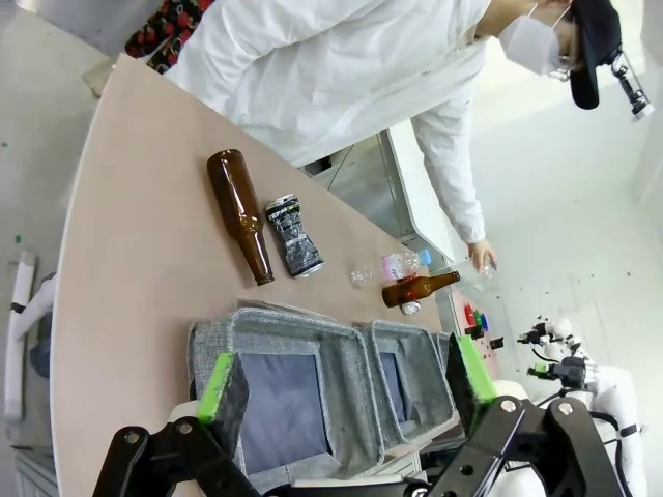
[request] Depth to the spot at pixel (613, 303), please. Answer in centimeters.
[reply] approximately 245.6 centimeters
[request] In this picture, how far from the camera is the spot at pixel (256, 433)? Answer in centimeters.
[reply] approximately 42.6 centimeters
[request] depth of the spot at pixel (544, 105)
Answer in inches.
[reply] approximately 80.1 inches
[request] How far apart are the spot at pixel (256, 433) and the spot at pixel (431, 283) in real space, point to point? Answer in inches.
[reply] approximately 22.7 inches
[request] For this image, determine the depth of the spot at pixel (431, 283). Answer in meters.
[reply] approximately 0.874 meters
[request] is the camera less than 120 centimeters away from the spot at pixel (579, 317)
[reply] no
